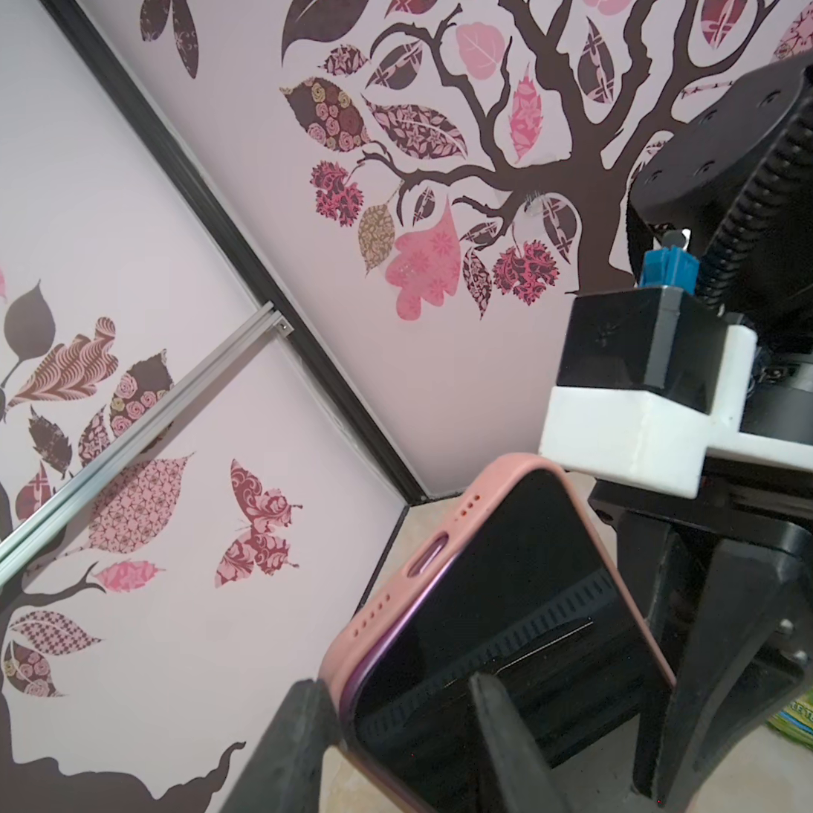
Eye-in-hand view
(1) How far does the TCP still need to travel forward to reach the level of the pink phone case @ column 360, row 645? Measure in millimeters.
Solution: 9 mm
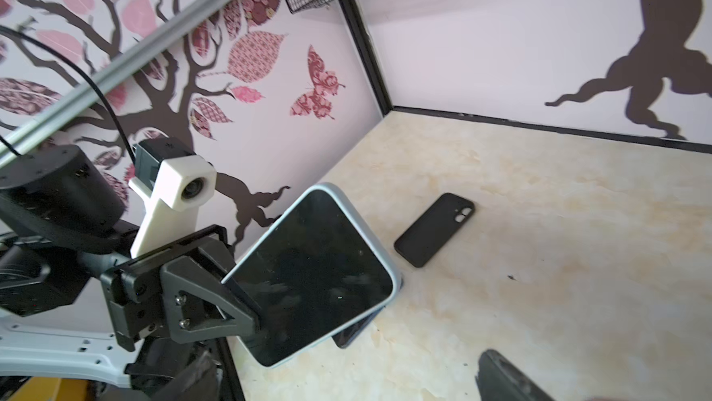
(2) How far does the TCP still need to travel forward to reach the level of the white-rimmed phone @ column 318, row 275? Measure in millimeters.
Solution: 69 mm
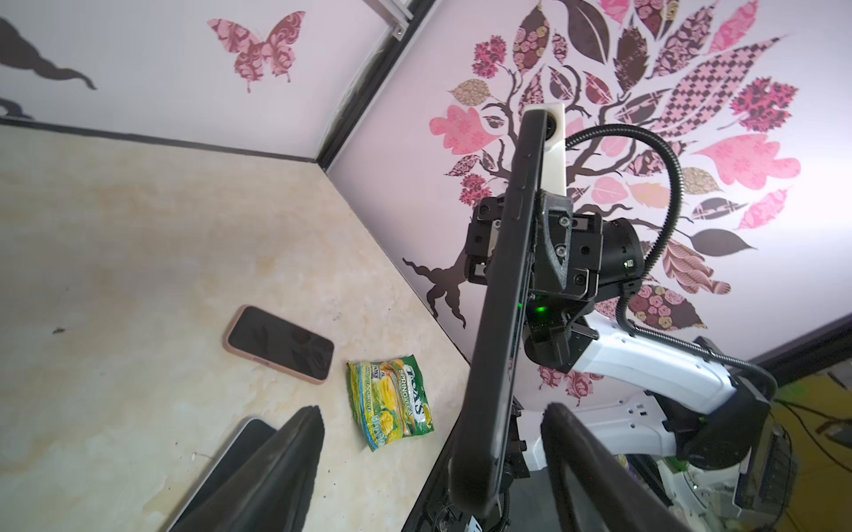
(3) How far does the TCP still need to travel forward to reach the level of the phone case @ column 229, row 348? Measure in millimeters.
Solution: 241 mm
